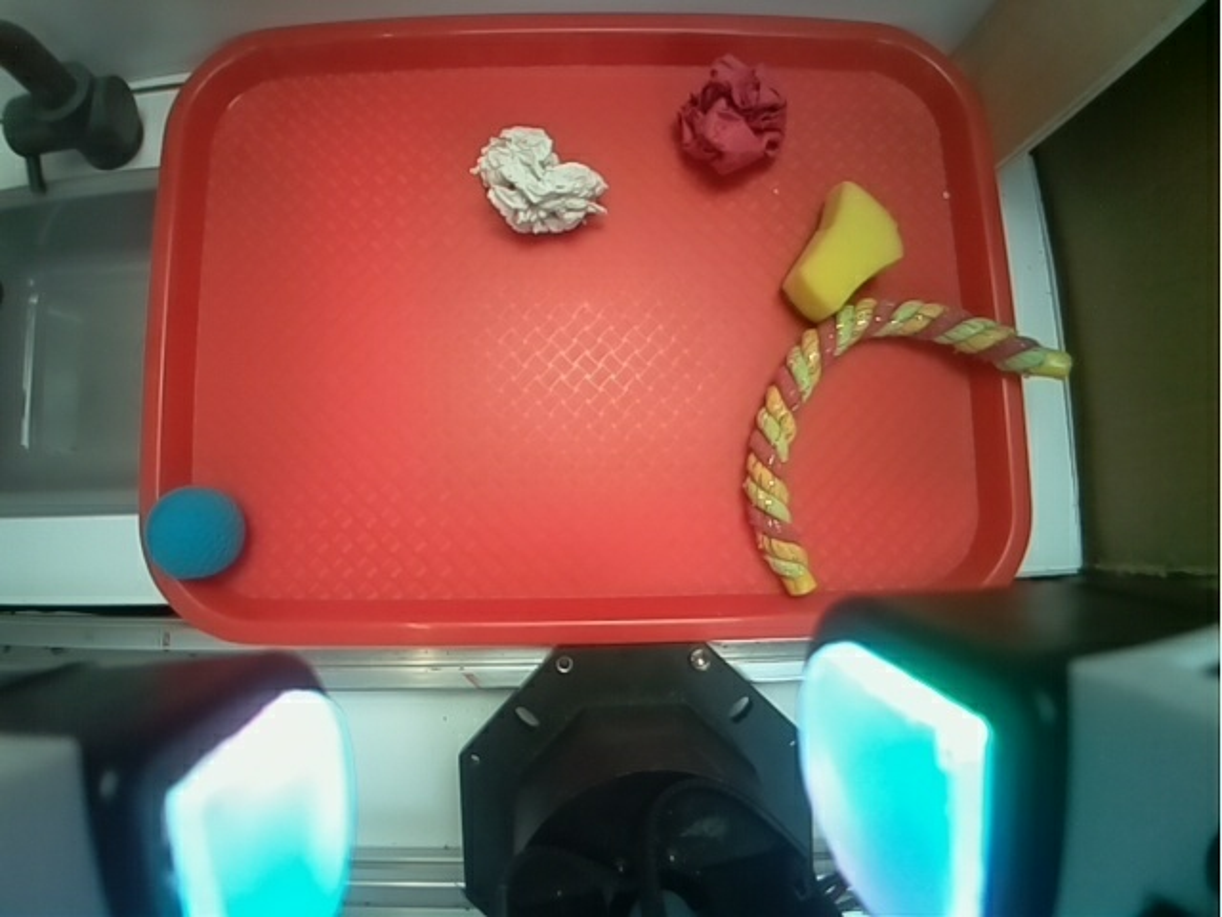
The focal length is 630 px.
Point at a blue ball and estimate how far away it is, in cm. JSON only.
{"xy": [197, 533], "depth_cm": 26.4}
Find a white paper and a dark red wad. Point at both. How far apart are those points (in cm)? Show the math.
White paper: at (539, 182), depth ≈ 28.5 cm
Dark red wad: at (730, 115), depth ≈ 27.4 cm
Difference in the image plane ≈ 9.0 cm
Depth difference = 28.5 - 27.4 = 1.1 cm
Total distance = √(difference in the image plane² + depth difference²) = √(9.0² + 1.1²) = 9.1 cm
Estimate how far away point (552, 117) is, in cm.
30.5
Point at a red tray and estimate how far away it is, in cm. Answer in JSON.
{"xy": [575, 554], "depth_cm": 28.7}
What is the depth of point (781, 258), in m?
0.30
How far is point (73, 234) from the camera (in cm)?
30.2
